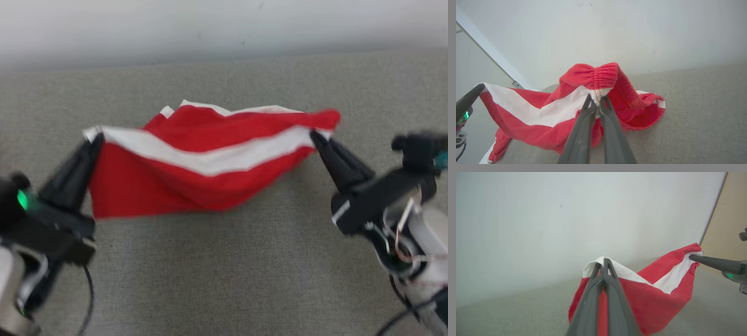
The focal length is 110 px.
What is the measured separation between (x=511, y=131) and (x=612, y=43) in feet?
1.407

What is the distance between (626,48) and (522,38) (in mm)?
611

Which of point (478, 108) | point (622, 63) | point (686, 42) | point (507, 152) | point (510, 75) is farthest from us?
point (510, 75)

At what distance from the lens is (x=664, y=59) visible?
438 millimetres

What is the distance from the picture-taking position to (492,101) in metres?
0.168

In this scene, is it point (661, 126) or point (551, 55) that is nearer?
point (661, 126)

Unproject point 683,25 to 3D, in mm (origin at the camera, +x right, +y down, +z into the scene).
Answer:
(255, -175, 338)

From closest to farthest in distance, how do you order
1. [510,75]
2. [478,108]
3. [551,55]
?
[551,55] → [478,108] → [510,75]

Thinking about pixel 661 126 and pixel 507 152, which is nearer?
pixel 661 126

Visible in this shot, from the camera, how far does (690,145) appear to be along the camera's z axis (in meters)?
0.160

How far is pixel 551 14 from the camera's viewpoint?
47.6 cm

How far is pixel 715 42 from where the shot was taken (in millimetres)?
335

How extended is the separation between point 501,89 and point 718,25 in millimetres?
551

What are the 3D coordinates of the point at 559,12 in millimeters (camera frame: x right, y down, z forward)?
(-172, -286, 455)

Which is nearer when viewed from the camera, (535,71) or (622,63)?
(622,63)

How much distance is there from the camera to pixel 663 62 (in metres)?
0.447

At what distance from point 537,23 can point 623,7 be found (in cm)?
42.8

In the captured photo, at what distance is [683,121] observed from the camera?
188 mm

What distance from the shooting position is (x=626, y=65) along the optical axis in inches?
20.62

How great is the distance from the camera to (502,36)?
0.696 meters

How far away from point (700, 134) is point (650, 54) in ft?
1.114

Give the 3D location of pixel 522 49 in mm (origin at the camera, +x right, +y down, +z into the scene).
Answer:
(-518, -205, 717)

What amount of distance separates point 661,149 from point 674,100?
10.3 centimetres
